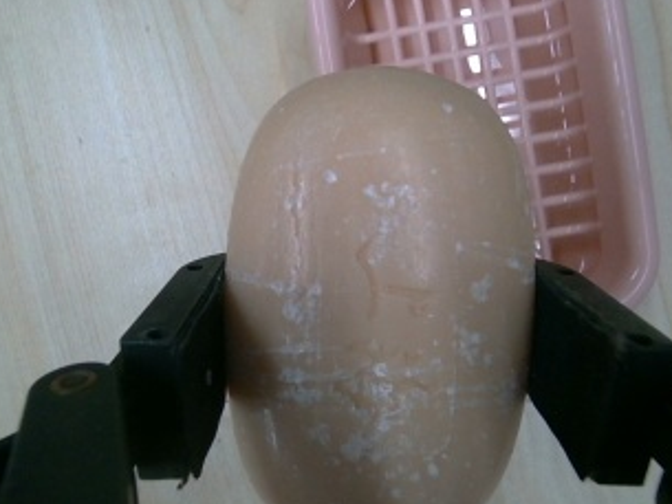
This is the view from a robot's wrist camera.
**What's the distance from my viewpoint to the point at (87, 232)?**
approximately 6.5 inches

**Distance of the point at (67, 86) from camera < 4 inches? Write 1 for yes and 0 for no.**
0

**How far away does the point at (142, 71) sit from the point where this was shot?**
approximately 6.4 inches

**the depth at the point at (87, 326)?**
approximately 6.6 inches

**please estimate depth for the point at (571, 104)**
approximately 5.4 inches

